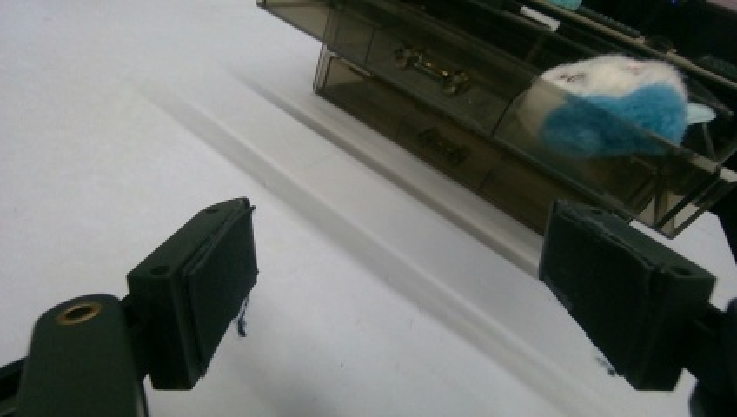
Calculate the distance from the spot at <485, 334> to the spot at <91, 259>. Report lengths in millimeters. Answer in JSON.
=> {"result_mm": 163}
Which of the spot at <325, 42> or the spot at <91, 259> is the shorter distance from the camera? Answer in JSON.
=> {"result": "spot at <91, 259>"}
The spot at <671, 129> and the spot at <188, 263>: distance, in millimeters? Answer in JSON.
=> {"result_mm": 175}
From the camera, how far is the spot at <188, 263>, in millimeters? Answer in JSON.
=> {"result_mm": 68}
